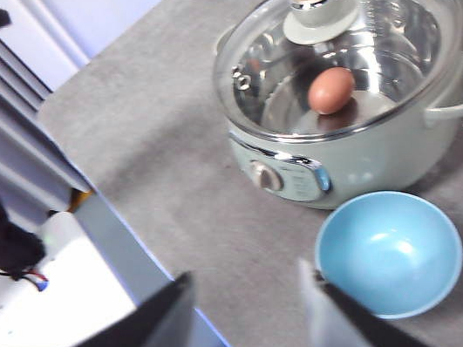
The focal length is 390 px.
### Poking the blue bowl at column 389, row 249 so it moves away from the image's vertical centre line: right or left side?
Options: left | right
left

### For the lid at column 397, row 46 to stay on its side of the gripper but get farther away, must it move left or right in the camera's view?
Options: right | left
right

